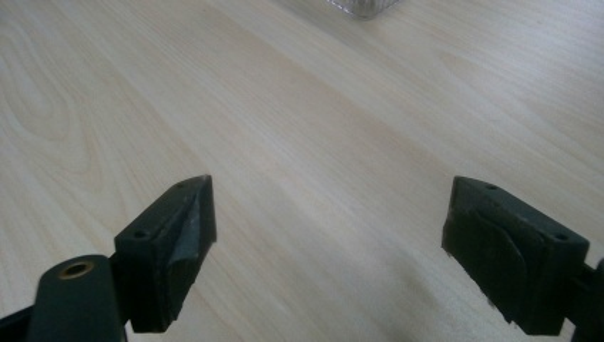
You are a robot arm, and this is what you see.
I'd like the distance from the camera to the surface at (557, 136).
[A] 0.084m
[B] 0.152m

[B] 0.152m

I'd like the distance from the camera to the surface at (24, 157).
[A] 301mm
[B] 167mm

[B] 167mm

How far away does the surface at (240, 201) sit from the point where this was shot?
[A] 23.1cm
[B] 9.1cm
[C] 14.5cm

[C] 14.5cm

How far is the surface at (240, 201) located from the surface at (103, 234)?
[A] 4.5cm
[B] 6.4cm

[B] 6.4cm

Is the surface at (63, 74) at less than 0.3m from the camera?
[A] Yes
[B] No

[A] Yes

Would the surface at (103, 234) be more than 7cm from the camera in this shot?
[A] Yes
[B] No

[A] Yes

